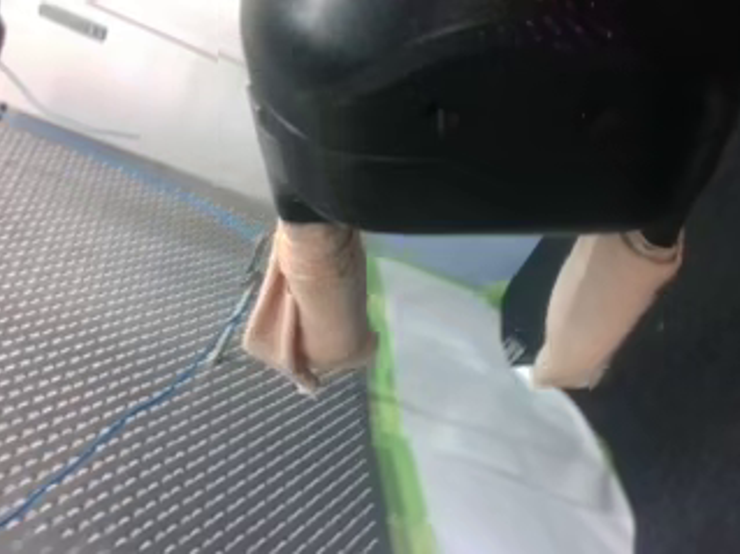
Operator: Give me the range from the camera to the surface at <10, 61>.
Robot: Depth: 54.2in.
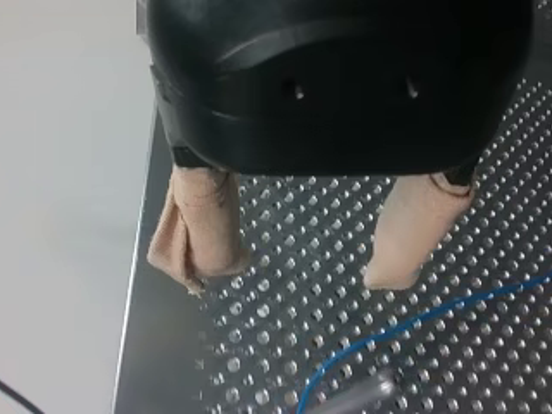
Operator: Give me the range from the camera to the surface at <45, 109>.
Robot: Depth: 16.4in.
